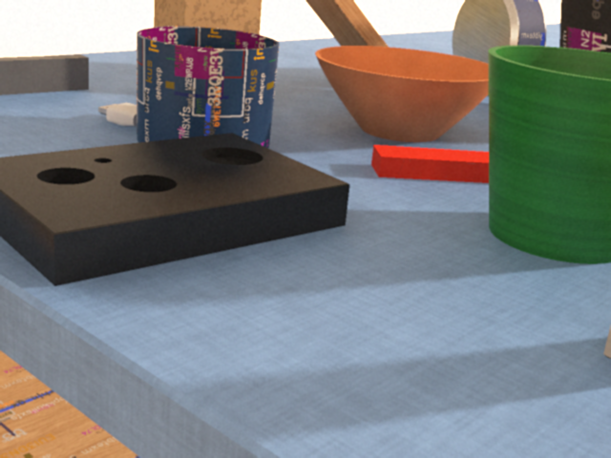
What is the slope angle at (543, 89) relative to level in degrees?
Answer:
80 deg
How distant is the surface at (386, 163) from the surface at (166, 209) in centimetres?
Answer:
15.7 cm
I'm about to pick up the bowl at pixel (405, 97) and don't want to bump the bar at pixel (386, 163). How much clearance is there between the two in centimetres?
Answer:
3.4 cm
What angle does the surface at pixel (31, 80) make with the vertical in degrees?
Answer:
0 deg
